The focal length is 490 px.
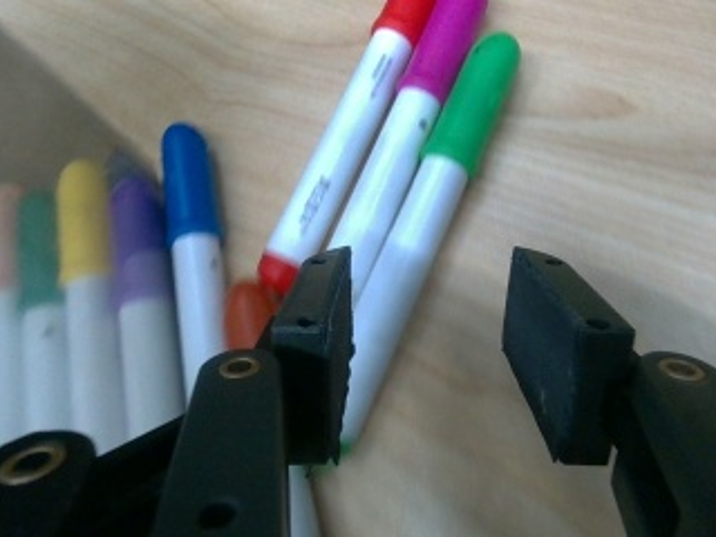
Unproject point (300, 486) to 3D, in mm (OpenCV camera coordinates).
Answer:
(-15, 59, 132)

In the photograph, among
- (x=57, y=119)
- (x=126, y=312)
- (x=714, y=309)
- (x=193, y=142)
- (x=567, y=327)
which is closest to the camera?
(x=567, y=327)

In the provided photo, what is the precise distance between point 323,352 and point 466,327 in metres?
0.074

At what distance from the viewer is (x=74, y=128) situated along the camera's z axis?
207 mm

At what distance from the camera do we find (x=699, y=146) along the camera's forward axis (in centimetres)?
13.1

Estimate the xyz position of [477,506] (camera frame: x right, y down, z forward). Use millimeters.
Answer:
(31, 61, 123)

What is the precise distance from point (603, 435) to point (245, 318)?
99mm

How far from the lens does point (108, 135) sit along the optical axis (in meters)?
0.203

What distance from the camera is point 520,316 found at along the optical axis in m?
0.093

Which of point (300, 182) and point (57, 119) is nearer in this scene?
point (300, 182)

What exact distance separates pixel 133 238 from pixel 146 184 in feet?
0.071

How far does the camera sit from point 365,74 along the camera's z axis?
0.156 meters

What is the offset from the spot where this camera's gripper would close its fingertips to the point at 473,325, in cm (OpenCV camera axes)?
(1.8, 1.0, 2.5)

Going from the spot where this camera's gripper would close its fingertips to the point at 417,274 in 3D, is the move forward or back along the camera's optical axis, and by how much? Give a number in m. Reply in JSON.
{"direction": "forward", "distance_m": 0.023}

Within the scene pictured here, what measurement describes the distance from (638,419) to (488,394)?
2.68 inches

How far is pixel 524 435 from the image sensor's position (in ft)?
0.409

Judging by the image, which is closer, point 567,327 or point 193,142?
point 567,327

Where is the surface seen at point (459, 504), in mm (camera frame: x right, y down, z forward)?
(27, 61, 125)

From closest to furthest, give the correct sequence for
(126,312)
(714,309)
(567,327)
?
(567,327), (714,309), (126,312)

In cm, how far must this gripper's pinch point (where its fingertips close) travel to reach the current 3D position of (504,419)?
4.4

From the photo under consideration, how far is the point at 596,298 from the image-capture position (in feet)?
0.253

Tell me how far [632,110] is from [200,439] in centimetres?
14.5

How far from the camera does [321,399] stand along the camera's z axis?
0.247 ft

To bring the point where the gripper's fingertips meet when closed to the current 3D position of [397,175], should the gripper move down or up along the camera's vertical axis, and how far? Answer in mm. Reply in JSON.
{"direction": "up", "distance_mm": 34}

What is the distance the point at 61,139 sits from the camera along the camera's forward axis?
20.5cm

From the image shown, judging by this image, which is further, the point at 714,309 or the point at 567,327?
the point at 714,309
